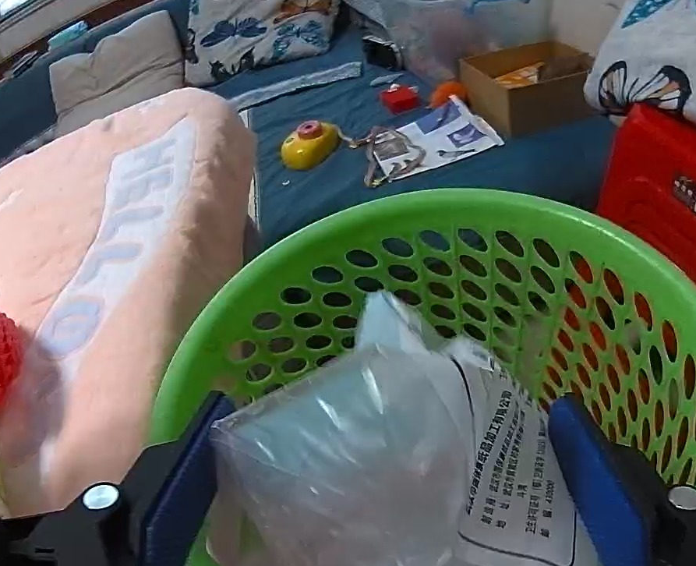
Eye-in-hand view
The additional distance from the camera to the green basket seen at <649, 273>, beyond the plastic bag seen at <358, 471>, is 112 mm.
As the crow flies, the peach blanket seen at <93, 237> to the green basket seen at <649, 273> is 384 mm.
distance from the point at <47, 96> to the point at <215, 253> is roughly 1919 mm
